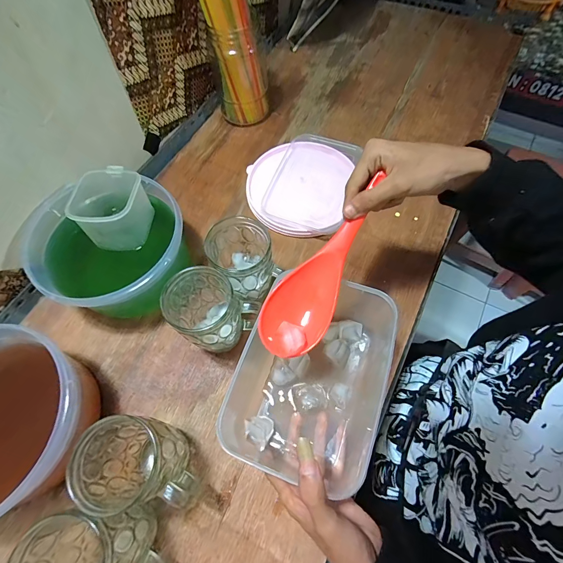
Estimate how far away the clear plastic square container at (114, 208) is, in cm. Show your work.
Edges: (64, 209), (154, 210)
Physical span ≈ 11.7 cm
Span in the image = √((154 - 64)² + (210 - 209)²) = 90 px
Focal length ≈ 320 px
Distance from the camera = focal length × physical span / span in the image = 320 × 11.7 / 90 = 41.6 cm
